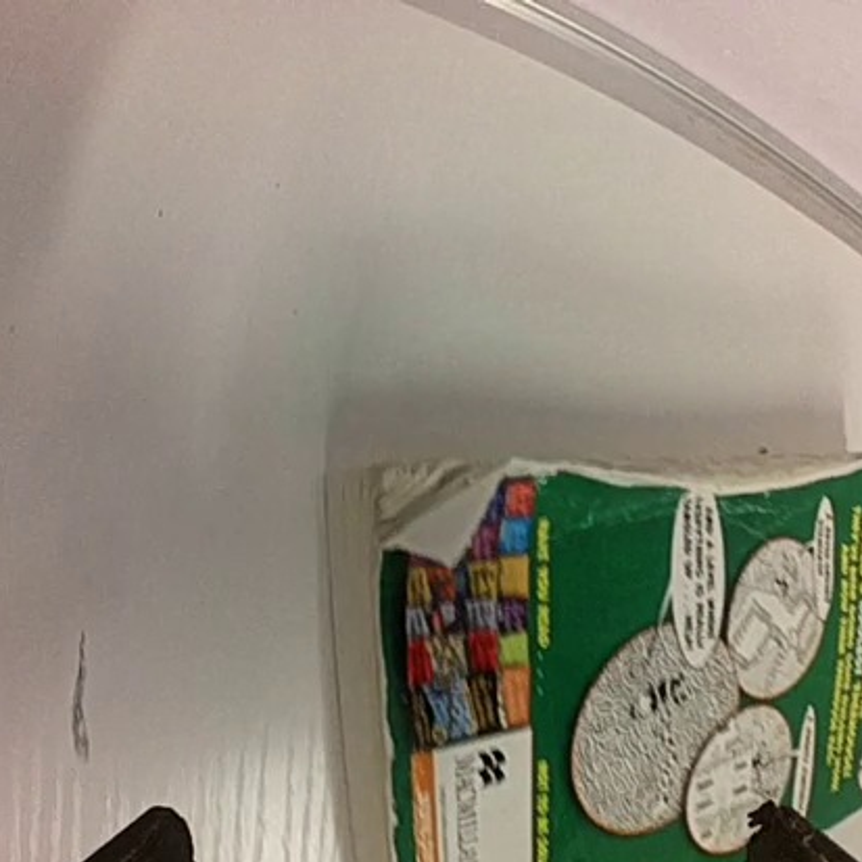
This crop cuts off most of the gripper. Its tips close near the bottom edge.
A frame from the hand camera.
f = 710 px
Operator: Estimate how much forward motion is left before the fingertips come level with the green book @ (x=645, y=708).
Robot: 6.0cm
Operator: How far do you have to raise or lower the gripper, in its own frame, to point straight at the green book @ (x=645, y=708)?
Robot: down 2.9cm
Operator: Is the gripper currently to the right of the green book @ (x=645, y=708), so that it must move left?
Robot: no
